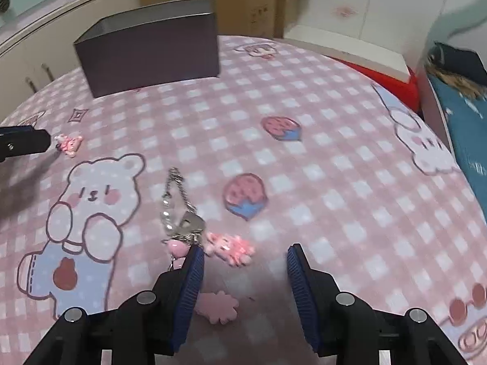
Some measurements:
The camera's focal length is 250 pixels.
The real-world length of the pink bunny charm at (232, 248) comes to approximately 2.7 cm.
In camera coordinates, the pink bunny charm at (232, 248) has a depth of 13.2 cm.
